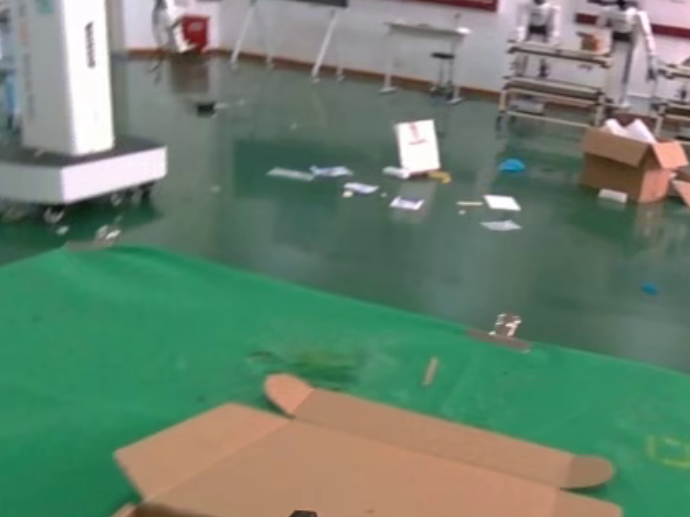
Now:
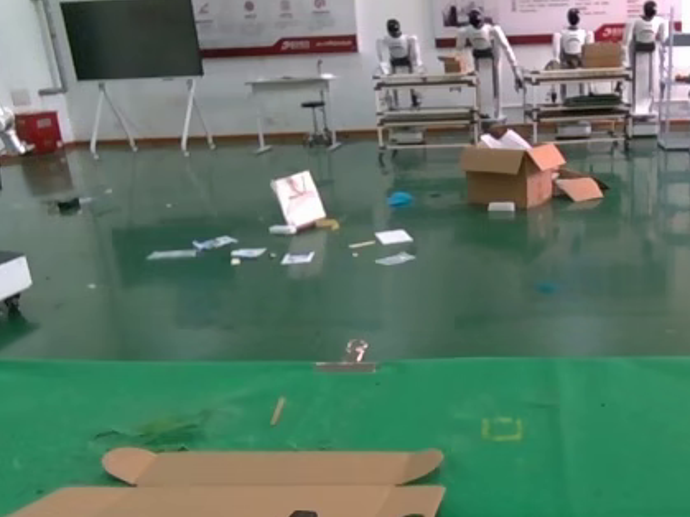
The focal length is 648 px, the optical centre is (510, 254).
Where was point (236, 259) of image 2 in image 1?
[349, 191]
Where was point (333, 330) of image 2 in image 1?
[431, 282]
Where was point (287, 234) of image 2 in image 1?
[399, 178]
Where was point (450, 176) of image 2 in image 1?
[563, 154]
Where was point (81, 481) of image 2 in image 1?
[241, 399]
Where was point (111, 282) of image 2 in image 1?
[231, 188]
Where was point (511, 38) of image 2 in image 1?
[653, 26]
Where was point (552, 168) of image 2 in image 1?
[672, 168]
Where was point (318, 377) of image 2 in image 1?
[470, 345]
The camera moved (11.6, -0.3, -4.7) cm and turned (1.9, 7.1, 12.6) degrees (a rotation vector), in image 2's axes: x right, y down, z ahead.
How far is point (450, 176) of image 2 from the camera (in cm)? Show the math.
Match in image 1: (563, 154)
Lens distortion: small
Corrected for the turn = (563, 154) rotated by (-1.9, -7.1, -12.6) degrees = (463, 175)
Disparity in x = 463 - 450 = 13 px
Pixels from centre = 463 - 510 = -47 px
Depth = (focal length * move right - pixels from centre * move ahead) / disparity = (648 * 11.6 - (-47) * (-4.7)) / 13 = (7516.8 - 220.9) / 13 = 7295.9 / 13 = 561.2 cm
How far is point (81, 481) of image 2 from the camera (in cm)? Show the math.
Match in image 1: (241, 399)
Lens distortion: too large to triangulate
Depth ~ 56.8 cm
